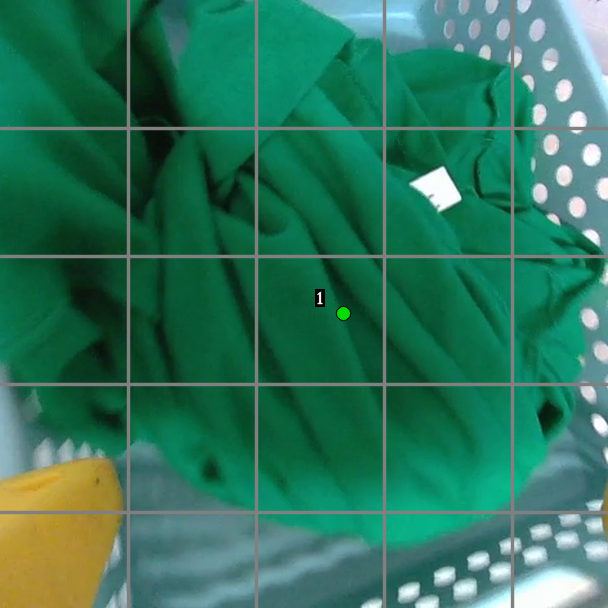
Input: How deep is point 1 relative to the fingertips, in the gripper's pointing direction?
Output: 5.1 centimeters.
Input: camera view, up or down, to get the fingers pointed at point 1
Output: Up.
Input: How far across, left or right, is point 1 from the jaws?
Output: Left 0.5 centimeters.
